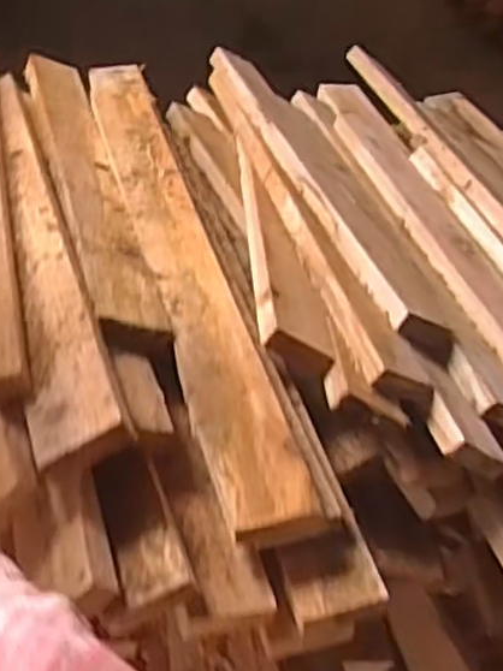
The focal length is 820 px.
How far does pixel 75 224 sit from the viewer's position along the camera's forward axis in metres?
0.605

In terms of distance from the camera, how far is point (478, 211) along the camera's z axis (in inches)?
32.97

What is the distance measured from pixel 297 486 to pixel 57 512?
13.5cm

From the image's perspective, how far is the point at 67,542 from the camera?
43.8cm

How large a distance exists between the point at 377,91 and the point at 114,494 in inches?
27.44

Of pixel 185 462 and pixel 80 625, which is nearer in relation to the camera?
pixel 80 625

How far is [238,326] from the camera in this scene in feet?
1.858

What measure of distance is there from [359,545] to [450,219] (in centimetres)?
45.0

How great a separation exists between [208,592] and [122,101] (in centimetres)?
50.1

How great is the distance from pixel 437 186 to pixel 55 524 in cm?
58.5

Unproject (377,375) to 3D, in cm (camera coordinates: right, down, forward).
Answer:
(8.6, 2.8, 57.2)

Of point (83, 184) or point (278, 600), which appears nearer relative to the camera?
point (278, 600)

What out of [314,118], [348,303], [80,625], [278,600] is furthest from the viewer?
[314,118]

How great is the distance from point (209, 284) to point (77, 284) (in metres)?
0.107

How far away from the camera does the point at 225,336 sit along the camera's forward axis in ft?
1.831

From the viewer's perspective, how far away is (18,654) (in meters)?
0.273

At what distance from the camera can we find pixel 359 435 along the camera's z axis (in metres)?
0.599

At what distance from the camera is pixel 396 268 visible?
2.225 ft

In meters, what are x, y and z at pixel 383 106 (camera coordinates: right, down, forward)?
(0.161, -0.281, 1.009)

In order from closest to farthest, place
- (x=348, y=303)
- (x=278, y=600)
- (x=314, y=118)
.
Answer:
(x=278, y=600) < (x=348, y=303) < (x=314, y=118)

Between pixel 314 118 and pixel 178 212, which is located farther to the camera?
pixel 314 118

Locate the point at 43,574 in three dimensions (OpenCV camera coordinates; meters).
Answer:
(-0.110, 0.127, 0.438)

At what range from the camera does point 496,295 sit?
741 millimetres
